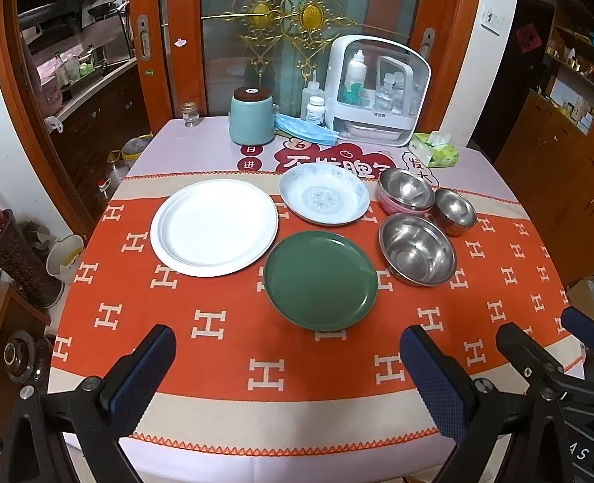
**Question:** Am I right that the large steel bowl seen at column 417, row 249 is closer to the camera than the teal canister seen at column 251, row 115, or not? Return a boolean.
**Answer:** True

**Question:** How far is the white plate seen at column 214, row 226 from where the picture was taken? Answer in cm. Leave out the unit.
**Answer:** 45.9

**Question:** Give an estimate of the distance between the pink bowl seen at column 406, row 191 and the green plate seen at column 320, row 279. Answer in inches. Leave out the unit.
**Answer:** 10.8

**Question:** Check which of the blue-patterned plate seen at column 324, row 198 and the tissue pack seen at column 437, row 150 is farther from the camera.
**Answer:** tissue pack

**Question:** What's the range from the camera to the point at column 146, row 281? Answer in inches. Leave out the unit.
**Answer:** 14.9

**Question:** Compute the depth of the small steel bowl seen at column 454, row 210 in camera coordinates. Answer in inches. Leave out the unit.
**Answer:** 20.0

